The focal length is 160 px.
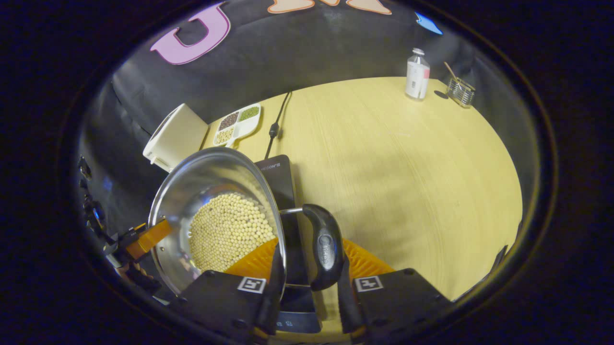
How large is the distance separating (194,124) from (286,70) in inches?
13.59

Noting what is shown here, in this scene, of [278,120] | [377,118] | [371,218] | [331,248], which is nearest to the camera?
[331,248]

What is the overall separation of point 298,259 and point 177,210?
0.739 feet

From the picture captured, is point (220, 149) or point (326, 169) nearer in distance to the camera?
point (220, 149)

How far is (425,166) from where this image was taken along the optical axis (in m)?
0.223

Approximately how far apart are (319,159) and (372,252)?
20.4cm

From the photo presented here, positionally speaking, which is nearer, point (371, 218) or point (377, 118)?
point (371, 218)

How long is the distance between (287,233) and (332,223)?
0.091 meters

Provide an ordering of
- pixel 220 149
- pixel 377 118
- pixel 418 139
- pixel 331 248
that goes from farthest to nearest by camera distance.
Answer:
1. pixel 377 118
2. pixel 418 139
3. pixel 220 149
4. pixel 331 248

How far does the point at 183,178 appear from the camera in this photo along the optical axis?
185mm

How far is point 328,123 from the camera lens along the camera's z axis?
32.7cm

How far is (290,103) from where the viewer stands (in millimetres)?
402

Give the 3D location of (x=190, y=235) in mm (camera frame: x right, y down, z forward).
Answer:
(-211, 122, 196)

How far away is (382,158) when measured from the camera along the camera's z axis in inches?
10.02

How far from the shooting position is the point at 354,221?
0.712 feet

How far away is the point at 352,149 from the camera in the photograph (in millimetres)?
279

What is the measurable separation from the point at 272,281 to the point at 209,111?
58.4cm

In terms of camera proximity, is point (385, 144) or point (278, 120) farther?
point (278, 120)

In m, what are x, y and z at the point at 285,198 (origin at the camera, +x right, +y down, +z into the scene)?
(-0.030, 0.033, 0.201)

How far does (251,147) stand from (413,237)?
38.5 cm

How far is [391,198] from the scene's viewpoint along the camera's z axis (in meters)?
0.217

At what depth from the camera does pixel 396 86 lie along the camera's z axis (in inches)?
13.70

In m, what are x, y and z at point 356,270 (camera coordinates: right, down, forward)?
(0.032, 0.070, 0.079)
